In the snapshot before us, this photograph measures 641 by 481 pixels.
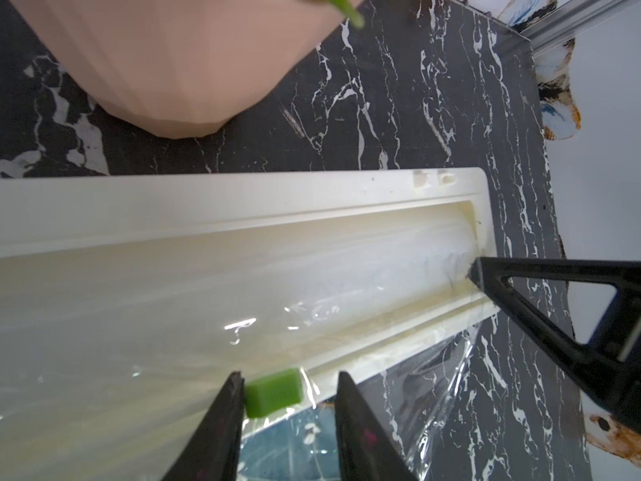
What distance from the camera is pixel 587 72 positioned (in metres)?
0.432

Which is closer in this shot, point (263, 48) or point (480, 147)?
point (263, 48)

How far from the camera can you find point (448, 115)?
0.995ft

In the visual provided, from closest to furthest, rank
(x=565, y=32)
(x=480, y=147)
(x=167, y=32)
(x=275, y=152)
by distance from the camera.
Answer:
(x=167, y=32)
(x=275, y=152)
(x=480, y=147)
(x=565, y=32)

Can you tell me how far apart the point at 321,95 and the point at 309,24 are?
5.63 inches

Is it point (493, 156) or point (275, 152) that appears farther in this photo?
point (493, 156)

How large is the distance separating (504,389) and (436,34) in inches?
14.87

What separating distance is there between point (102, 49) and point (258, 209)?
0.064 meters

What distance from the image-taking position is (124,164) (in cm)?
13.6

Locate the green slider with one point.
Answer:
(273,392)

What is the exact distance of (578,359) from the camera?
0.444 feet

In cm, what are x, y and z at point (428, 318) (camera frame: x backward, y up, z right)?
(-16.1, -4.1, 6.0)

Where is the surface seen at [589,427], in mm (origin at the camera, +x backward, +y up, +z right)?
(-459, -263, 401)

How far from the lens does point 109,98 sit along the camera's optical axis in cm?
10.5

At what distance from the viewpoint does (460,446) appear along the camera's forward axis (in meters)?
0.285

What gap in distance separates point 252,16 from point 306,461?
8.93 inches

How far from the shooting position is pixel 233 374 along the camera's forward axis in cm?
9.0

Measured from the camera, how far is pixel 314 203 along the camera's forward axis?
0.113 meters
